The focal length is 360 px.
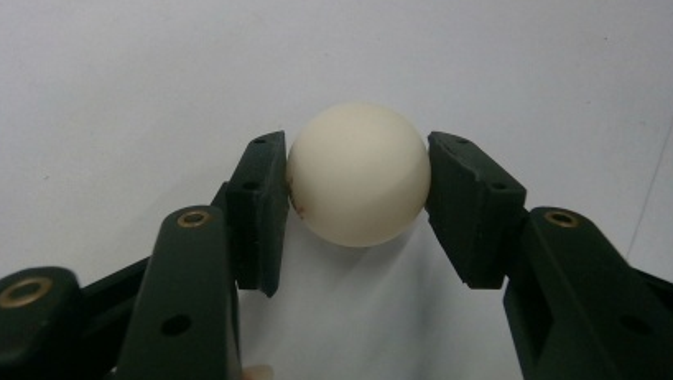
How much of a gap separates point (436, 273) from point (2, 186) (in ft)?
0.438

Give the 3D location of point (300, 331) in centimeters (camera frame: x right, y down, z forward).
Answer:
(-1.0, 4.0, 10.1)

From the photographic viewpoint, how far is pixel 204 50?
5.29 inches

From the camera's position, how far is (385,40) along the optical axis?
0.500 ft

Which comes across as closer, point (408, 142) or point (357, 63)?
point (408, 142)

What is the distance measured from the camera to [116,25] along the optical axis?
0.434 ft

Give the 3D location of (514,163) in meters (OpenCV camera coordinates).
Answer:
(0.069, -0.010, 0.138)

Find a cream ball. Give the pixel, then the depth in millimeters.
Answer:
[357, 173], 77 millimeters

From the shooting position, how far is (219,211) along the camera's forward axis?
0.078 metres

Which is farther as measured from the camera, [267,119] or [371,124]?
[267,119]

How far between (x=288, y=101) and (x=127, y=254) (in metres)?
0.073

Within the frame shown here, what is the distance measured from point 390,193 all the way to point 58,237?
0.094 metres

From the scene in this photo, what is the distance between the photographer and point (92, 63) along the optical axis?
12.4cm

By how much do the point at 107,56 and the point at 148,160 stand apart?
4.6 centimetres

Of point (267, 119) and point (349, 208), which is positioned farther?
point (267, 119)

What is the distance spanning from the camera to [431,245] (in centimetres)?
11.8

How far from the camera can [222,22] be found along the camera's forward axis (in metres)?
0.141

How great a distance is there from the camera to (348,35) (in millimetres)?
149
